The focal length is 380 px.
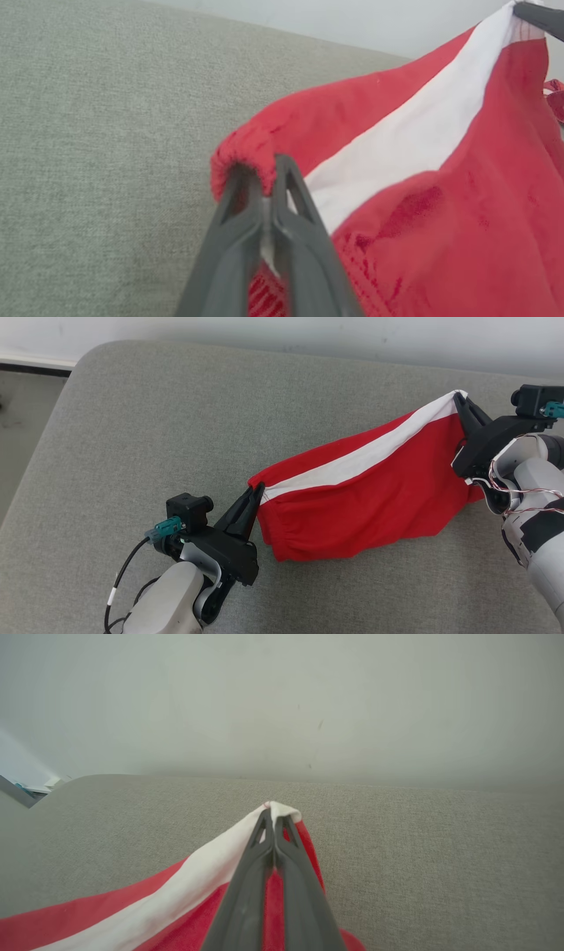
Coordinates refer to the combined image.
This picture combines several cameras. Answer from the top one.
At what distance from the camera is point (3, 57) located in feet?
0.61

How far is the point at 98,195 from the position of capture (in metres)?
0.15

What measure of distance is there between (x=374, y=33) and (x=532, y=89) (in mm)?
351

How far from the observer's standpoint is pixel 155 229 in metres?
0.15

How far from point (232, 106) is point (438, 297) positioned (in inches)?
5.88

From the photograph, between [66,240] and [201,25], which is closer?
[66,240]

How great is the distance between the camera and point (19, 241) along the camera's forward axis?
0.423 feet

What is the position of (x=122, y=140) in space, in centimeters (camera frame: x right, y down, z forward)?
(-7.6, -0.9, 17.7)

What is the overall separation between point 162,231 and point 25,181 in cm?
5.9

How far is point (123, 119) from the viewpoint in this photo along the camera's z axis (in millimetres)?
187

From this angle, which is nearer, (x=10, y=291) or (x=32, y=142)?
(x=10, y=291)

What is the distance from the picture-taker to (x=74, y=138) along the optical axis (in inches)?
6.58

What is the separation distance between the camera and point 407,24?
62.0 centimetres

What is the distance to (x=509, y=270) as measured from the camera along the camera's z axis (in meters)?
0.21

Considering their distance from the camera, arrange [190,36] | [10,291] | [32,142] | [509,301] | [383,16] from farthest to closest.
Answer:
[383,16] → [190,36] → [509,301] → [32,142] → [10,291]

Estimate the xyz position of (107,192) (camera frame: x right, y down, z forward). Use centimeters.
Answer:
(-7.4, 1.4, 15.5)

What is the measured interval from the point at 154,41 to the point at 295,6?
0.33 metres

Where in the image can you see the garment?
[455,224]
